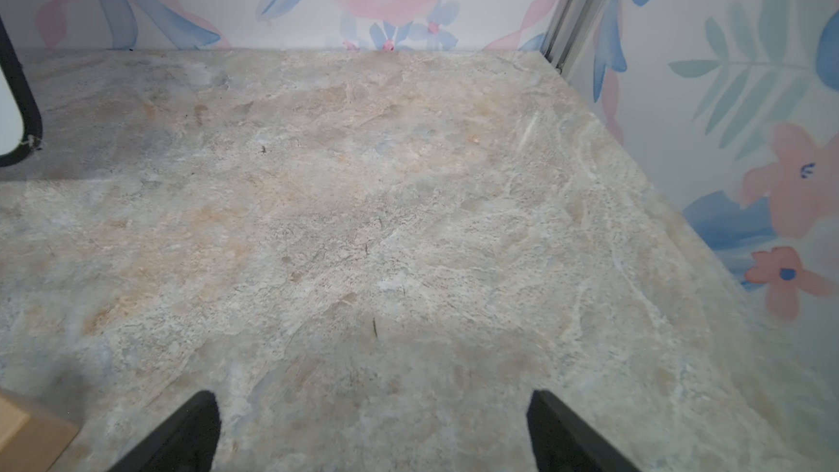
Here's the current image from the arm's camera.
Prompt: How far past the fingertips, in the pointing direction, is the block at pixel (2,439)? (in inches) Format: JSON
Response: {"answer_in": 0.2}

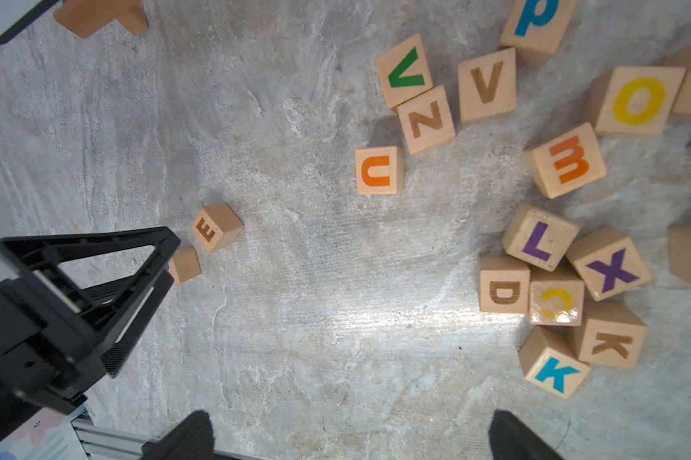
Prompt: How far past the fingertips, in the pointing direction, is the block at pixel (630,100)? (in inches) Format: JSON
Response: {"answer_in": 4.2}

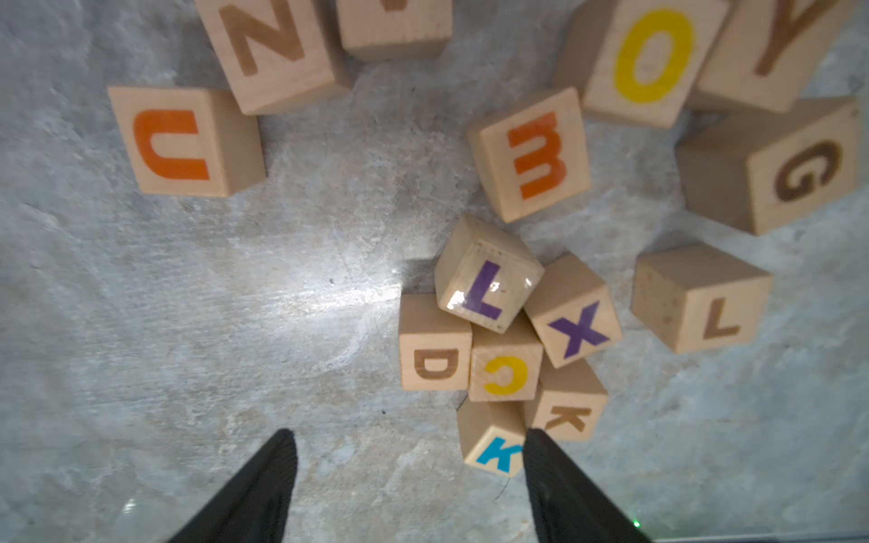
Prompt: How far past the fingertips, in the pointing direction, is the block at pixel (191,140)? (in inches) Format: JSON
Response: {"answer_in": 1.4}

